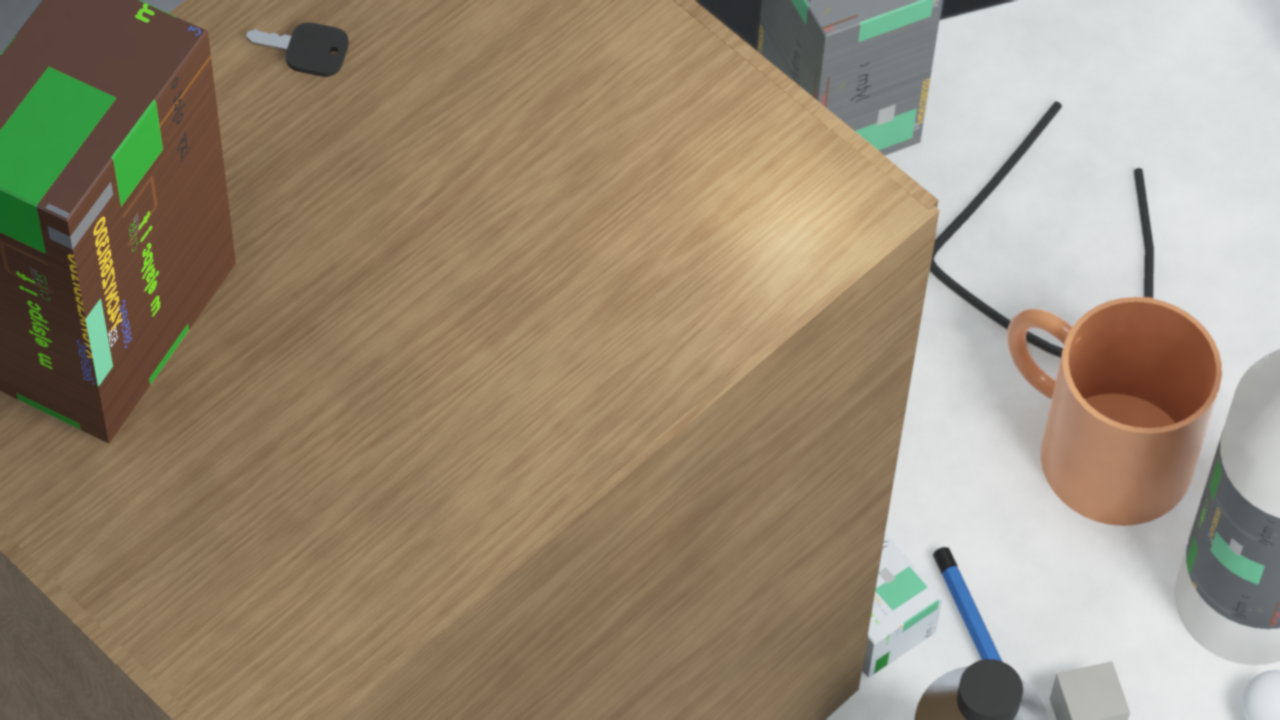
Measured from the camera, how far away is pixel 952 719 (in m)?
1.768

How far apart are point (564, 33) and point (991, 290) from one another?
20.36 inches

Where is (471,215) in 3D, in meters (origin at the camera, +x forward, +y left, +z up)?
(1.523, 0.068, 0.059)

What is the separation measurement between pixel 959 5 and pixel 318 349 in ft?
6.220

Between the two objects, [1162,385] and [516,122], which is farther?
[1162,385]

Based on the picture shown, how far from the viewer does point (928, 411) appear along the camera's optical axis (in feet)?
6.522

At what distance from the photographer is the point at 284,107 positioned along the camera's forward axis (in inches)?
60.97

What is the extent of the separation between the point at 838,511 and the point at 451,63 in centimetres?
28.3

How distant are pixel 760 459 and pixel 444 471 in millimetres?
164

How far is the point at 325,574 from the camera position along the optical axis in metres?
1.435

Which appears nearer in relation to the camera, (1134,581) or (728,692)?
(728,692)

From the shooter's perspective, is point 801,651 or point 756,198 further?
point 801,651

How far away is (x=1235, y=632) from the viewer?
6.198 feet

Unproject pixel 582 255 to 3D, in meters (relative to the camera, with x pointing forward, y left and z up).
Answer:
(1.514, 0.023, 0.042)

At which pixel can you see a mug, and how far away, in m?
(1129, 385), 1.983 m

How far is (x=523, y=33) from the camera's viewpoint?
5.156 feet

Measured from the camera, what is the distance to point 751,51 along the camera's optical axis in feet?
5.148

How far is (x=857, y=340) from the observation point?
5.113 feet
